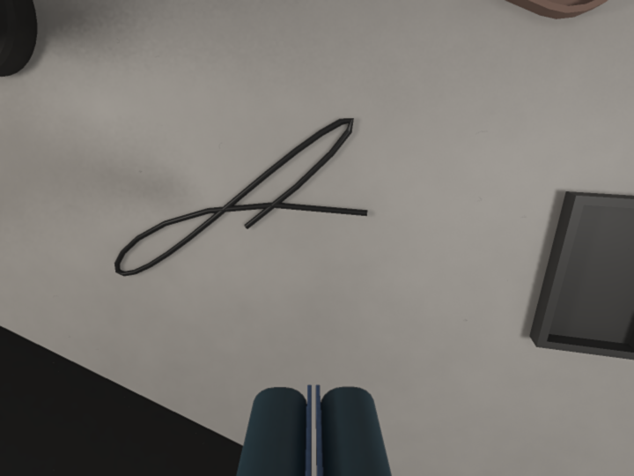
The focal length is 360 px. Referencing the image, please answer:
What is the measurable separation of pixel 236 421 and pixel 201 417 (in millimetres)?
38

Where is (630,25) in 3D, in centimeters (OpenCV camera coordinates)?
(17.8, -12.1, 20.5)

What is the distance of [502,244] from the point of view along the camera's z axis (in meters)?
0.26

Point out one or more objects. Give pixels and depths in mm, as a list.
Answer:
- tray [589, 278]: 248 mm

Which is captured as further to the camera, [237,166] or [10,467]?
[10,467]

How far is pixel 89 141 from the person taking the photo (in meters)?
0.29

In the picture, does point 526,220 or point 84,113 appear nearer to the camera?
point 526,220

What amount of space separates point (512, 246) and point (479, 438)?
0.17m

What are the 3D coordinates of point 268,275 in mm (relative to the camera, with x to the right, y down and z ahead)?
(-40, 31, 299)

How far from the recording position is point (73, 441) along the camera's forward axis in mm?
568

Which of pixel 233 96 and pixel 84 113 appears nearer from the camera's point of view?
pixel 233 96

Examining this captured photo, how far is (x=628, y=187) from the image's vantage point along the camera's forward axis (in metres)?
0.23

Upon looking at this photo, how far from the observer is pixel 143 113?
0.28m

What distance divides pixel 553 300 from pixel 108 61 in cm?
36.2

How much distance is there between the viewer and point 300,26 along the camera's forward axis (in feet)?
0.78

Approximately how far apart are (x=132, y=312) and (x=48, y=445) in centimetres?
40.0

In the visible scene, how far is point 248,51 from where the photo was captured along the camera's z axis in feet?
0.82

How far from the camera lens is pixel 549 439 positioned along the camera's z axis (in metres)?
0.29
